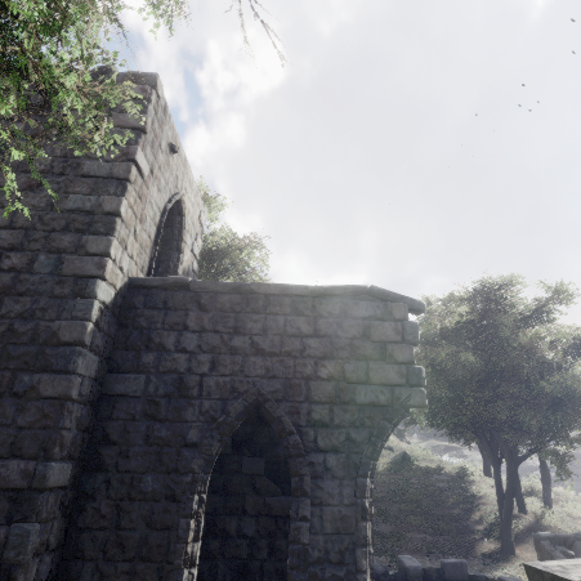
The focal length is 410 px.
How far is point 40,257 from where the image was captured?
7.71 meters

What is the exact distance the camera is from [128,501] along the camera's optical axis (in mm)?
7358

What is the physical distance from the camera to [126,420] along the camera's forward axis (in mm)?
7804

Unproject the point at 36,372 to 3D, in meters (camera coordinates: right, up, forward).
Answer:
(-3.98, -1.27, 7.00)

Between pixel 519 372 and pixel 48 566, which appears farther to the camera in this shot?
pixel 519 372

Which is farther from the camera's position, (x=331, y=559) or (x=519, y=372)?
(x=519, y=372)

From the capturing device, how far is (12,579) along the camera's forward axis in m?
6.06

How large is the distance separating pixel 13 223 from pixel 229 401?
5148mm

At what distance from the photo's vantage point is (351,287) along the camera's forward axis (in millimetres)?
8609

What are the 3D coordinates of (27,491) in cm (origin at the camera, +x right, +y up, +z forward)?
(-370, -282, 641)

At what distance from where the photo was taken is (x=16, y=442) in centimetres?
664

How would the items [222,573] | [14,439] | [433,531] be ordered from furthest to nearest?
[433,531] → [222,573] → [14,439]

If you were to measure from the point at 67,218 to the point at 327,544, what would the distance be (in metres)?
7.36

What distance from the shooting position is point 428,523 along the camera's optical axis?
59.5 feet

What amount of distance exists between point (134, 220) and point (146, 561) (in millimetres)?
6044

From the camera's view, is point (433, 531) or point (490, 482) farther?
point (490, 482)

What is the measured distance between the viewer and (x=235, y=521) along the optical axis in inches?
386

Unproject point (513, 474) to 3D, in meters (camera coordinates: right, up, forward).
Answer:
(8.38, -6.85, 15.28)

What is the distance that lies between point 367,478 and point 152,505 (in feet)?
11.9

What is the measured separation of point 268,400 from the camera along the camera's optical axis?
7.81 metres

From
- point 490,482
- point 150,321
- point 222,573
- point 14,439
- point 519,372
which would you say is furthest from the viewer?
point 490,482

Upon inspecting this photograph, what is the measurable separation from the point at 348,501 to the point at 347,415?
4.57 feet

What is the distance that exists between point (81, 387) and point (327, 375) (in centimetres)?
423
